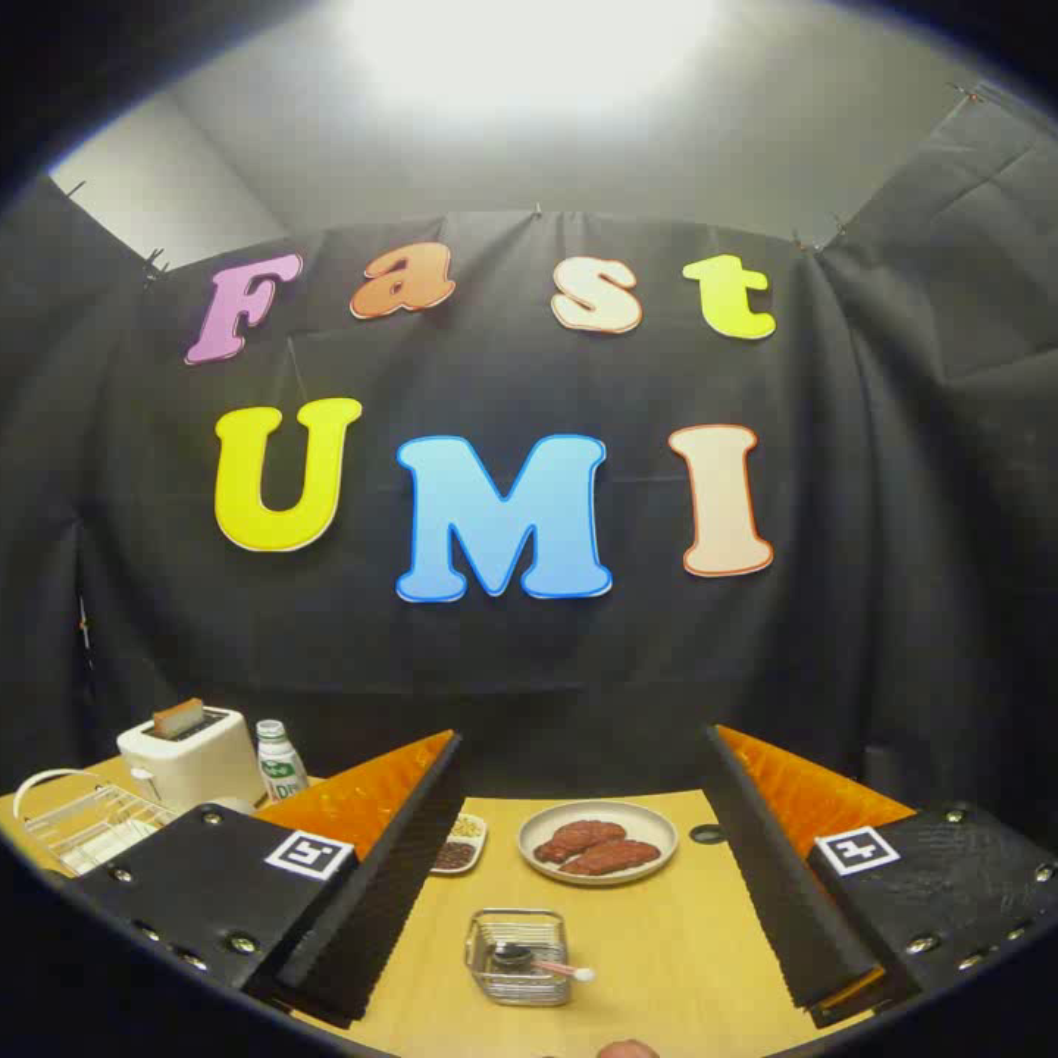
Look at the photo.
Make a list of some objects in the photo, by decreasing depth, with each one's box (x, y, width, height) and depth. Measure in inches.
- yellow letter: [682, 254, 92, 85]; 32.4 in
- yellow letter: [551, 256, 91, 78]; 31.0 in
- yellow letter: [669, 425, 104, 152]; 30.7 in
- blue letter: [395, 435, 216, 167]; 29.6 in
- purple letter: [185, 253, 118, 111]; 27.2 in
- yellow letter: [215, 398, 146, 153]; 26.9 in
- white plate: [517, 799, 162, 87]; 21.4 in
- brown meat piece: [533, 820, 93, 44]; 19.5 in
- brown meat piece: [560, 839, 100, 37]; 17.8 in
- white bottle: [256, 720, 53, 82]; 17.0 in

